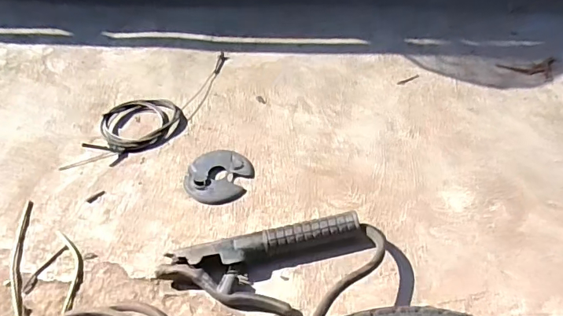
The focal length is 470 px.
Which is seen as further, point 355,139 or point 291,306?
point 355,139

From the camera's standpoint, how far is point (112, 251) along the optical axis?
0.68 metres

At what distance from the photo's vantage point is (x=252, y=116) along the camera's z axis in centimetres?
86.1

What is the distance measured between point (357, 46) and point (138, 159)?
51.4 cm

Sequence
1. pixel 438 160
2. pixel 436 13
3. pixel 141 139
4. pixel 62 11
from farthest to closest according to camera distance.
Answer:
pixel 62 11 > pixel 436 13 > pixel 141 139 > pixel 438 160

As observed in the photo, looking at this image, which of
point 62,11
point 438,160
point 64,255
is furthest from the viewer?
point 62,11

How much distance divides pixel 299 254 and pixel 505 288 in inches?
10.54

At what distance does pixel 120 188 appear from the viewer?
2.497 ft

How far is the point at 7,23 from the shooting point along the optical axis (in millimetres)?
1184

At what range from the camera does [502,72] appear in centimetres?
89.3

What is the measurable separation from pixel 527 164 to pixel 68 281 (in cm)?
70.7

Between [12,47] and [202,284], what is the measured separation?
82.0 centimetres

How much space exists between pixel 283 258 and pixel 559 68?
66.2 cm

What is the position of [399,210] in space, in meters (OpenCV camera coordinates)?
(0.175, 0.077, 0.691)

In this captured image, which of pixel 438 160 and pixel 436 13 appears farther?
pixel 436 13

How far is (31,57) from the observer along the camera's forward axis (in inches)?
41.10

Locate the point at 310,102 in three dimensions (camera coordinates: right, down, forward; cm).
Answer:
(5.4, -10.5, 88.4)

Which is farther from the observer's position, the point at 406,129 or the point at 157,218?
the point at 406,129

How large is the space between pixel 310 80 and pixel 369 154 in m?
0.23

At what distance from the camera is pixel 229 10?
1.21 metres

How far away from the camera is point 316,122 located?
0.84m

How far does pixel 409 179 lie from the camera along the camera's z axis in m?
0.73

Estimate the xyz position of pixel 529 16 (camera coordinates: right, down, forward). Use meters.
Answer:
(0.576, -0.328, 1.082)
